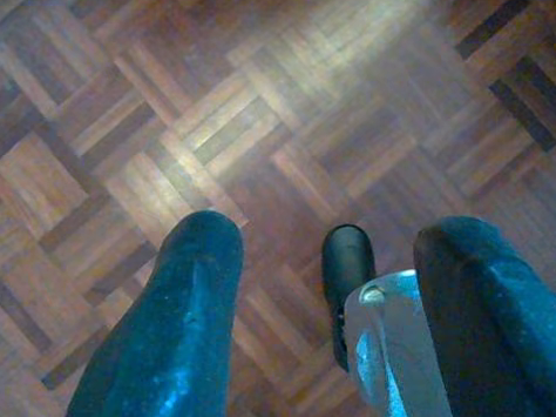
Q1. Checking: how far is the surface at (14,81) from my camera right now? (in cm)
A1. about 68.2 cm

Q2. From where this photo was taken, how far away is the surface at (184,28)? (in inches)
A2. about 26.5 in

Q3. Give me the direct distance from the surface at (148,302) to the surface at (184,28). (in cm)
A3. about 67.3 cm

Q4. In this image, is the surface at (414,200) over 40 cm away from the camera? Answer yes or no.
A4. yes

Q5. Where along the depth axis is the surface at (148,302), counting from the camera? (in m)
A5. about 0.066 m

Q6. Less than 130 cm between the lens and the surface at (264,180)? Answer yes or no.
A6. yes

